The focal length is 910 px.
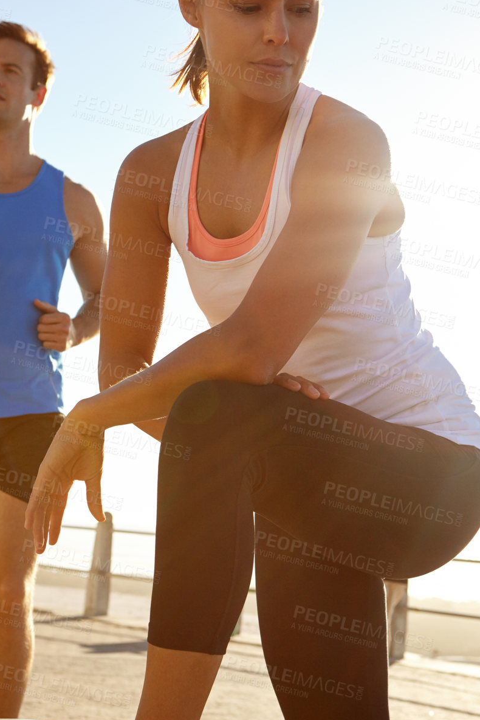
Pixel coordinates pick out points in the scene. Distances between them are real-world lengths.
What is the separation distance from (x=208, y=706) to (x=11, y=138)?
330cm

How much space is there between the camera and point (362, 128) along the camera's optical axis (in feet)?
5.64

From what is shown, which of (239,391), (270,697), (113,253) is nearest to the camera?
(239,391)

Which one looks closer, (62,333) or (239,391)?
(239,391)

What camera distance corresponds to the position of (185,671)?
1300 mm

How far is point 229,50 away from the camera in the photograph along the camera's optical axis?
1.77 meters

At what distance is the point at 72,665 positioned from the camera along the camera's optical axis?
21.1 ft

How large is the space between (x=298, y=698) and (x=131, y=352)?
76 cm

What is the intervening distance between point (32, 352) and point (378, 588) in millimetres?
1714

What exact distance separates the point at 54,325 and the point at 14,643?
1.02 metres

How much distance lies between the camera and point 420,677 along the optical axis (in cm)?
763

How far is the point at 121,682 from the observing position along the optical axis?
581cm

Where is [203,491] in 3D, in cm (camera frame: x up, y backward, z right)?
(-19, -134, -5)

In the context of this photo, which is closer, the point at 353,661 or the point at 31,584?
the point at 353,661

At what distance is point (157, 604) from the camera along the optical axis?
1.33 metres

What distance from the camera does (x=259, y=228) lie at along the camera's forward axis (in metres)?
1.65

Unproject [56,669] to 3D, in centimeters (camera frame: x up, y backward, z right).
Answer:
(-207, -609, -123)

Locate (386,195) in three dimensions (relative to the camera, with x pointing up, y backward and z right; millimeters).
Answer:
(305, -1694, 271)

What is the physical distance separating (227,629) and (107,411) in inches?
16.4

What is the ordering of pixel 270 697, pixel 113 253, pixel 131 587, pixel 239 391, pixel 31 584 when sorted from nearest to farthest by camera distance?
1. pixel 239 391
2. pixel 113 253
3. pixel 31 584
4. pixel 270 697
5. pixel 131 587

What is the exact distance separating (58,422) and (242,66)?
1.61 metres

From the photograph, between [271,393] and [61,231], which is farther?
[61,231]

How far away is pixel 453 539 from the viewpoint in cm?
158
